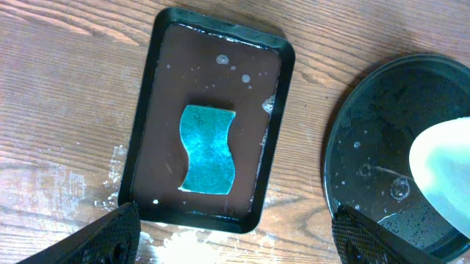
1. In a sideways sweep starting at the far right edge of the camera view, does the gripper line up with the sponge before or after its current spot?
after
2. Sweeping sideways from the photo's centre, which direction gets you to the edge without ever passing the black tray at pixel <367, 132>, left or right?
left
